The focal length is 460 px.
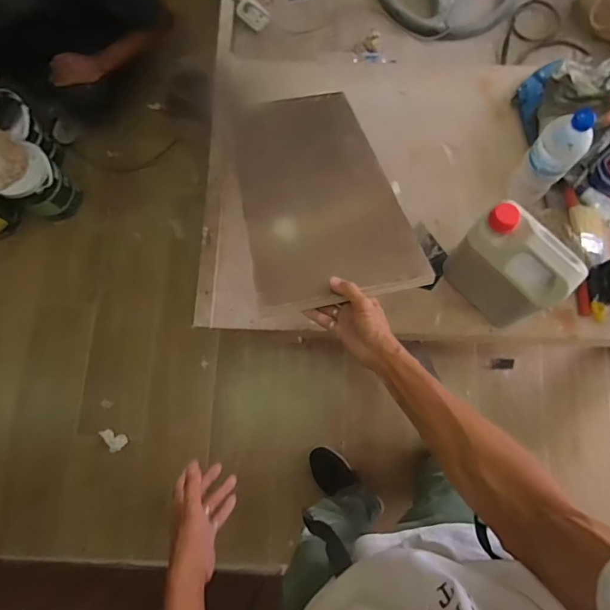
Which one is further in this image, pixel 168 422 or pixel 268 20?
pixel 168 422

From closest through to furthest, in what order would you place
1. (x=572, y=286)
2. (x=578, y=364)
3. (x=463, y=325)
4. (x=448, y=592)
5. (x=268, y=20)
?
(x=448, y=592) → (x=572, y=286) → (x=463, y=325) → (x=268, y=20) → (x=578, y=364)

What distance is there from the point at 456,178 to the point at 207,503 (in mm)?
764

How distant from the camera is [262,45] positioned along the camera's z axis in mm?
1206

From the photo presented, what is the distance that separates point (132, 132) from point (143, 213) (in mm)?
293

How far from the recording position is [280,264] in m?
0.67

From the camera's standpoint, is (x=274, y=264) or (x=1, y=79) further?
(x=1, y=79)

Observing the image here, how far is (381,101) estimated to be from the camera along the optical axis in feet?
3.21

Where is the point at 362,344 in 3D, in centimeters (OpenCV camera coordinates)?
(7.6, 5.2, 59.8)

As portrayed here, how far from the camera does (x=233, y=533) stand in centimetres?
133.6

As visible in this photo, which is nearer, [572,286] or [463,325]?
[572,286]

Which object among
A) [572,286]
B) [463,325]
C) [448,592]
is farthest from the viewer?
[463,325]

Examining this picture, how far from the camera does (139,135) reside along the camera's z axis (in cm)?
162.5

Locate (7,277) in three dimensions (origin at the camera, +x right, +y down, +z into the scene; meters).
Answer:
(-0.960, -0.088, 1.556)

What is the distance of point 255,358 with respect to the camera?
141.7 centimetres

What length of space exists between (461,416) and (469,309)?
0.43 metres

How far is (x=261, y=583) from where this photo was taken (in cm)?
113.3

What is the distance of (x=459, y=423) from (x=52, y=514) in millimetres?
1378

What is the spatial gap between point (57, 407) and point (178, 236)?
642 mm

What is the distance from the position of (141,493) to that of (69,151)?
3.854ft

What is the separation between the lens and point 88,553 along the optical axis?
135.6cm

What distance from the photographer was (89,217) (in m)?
1.61

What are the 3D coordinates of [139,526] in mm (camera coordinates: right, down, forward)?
(-484, 653, 1398)
